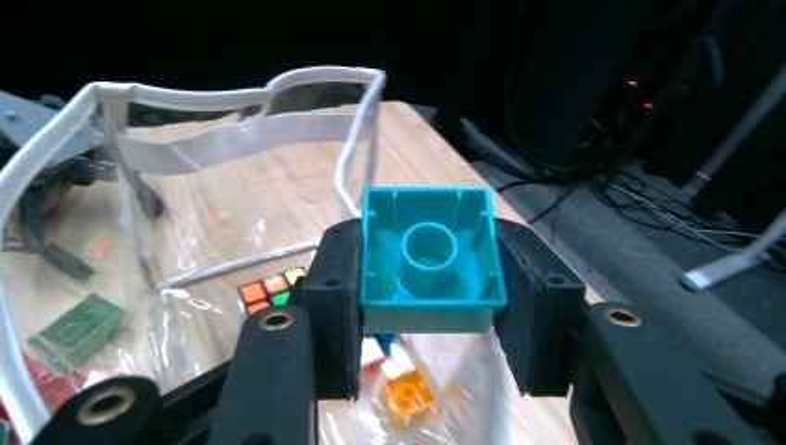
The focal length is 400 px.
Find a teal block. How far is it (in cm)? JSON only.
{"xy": [73, 338], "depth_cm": 29.7}
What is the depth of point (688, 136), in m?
1.861
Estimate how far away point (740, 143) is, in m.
1.661
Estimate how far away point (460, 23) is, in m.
1.522
